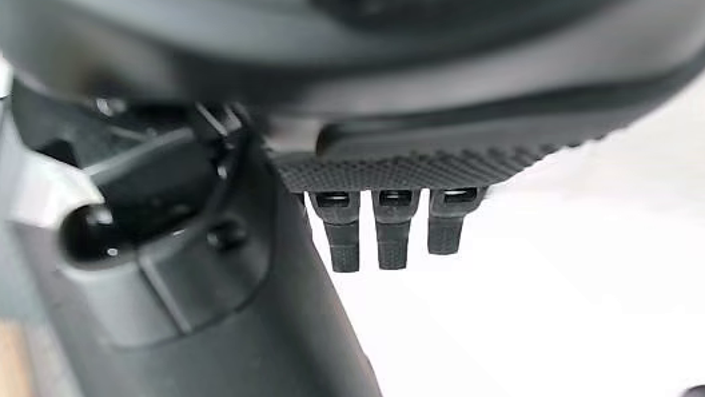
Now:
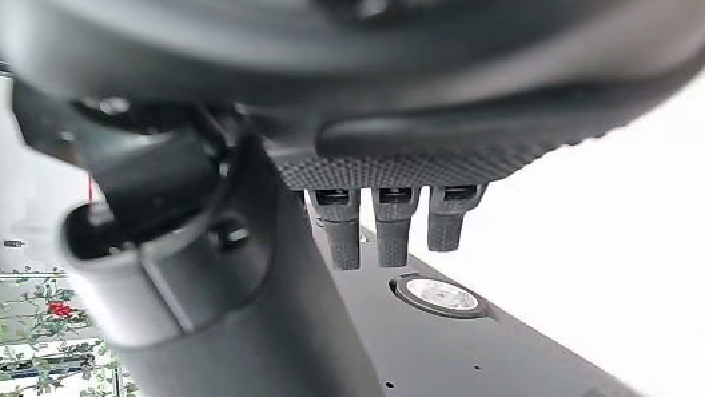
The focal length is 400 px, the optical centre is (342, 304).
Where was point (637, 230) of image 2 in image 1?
[371, 342]
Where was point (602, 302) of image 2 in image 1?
hidden
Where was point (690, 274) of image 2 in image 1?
[397, 381]
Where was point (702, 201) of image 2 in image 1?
[406, 329]
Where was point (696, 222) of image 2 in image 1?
[402, 343]
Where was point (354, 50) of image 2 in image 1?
on the gripper
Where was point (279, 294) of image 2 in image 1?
on the gripper
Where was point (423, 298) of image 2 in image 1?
hidden
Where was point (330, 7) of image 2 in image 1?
on the gripper
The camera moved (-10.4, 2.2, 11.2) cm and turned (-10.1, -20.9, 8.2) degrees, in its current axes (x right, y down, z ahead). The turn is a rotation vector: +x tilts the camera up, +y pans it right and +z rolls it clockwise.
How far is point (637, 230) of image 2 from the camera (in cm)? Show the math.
In image 1: (371, 342)
Lens distortion: small
Without the rotation = (371, 342) rotated by (10.1, 20.9, -8.2) degrees = (529, 255)
Disparity in x = 529 - 637 = -108 px
Pixels from centre = 529 - 342 = 187 px
Depth = (focal length * move right - pixels from centre * move ahead) / disparity = (400 * (-10.4) - 187 * 11.2) / (-108) = (-4160 - 2094.4) / (-108) = -6254.4 / (-108) = 57.9 cm
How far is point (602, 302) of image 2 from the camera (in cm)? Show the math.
In image 1: hidden, so can't triangulate
Depth by eye: about 62.7 cm
